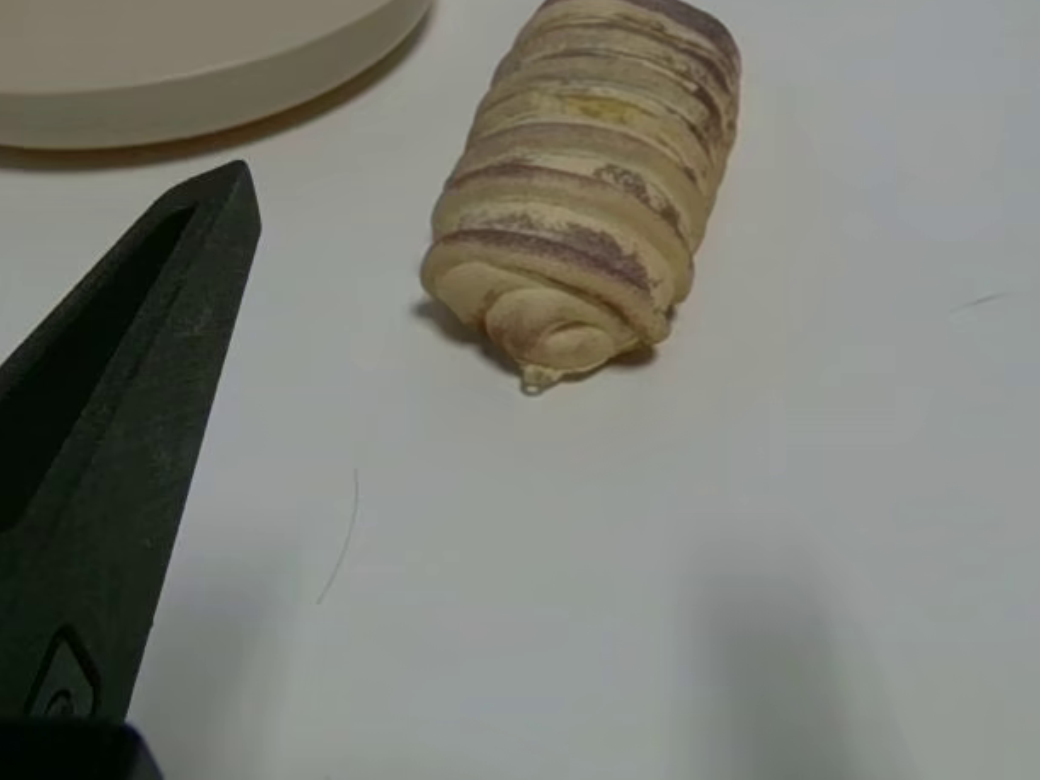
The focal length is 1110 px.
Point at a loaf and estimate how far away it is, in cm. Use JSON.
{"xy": [572, 213], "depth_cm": 24.9}
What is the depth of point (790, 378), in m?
0.265
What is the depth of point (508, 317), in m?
0.250
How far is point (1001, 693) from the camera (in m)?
0.203
